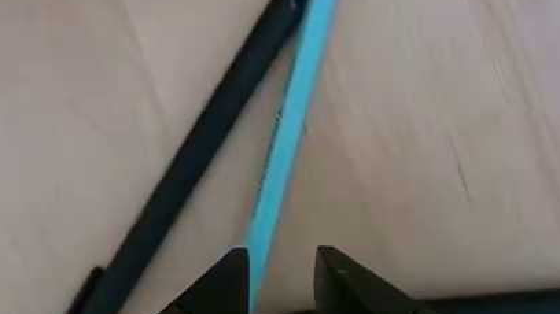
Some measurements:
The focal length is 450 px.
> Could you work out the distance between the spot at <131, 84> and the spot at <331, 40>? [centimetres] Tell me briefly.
Somewhere around 5.8 centimetres.
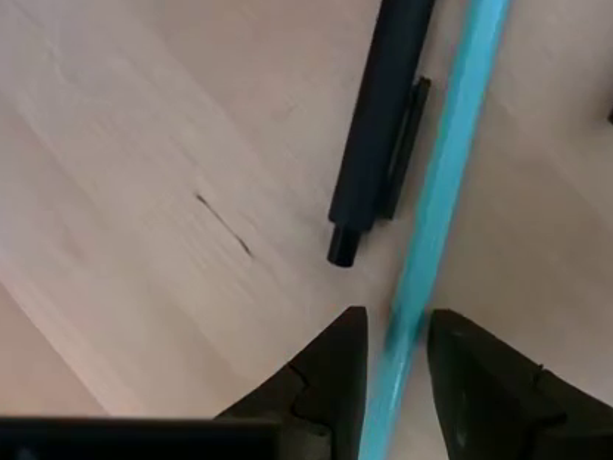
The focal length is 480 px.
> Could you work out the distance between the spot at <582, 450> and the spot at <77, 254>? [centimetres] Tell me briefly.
Somewhere around 12.2 centimetres.
